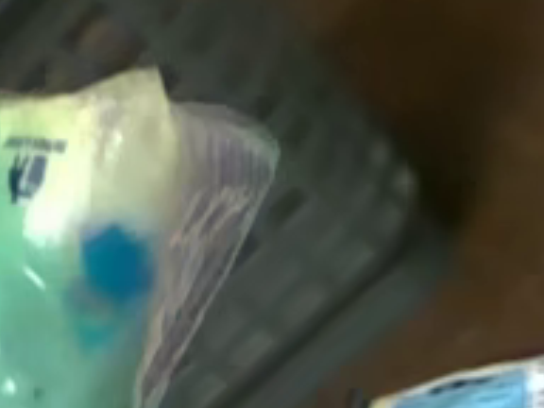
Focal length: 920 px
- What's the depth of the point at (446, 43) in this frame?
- 70.2 cm.
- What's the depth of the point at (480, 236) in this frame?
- 52.7 cm.
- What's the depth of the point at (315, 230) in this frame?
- 48.4 cm.
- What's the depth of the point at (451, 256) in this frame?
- 53.2 cm.
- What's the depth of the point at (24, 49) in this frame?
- 40.1 cm.
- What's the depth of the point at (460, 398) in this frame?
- 41.3 cm.
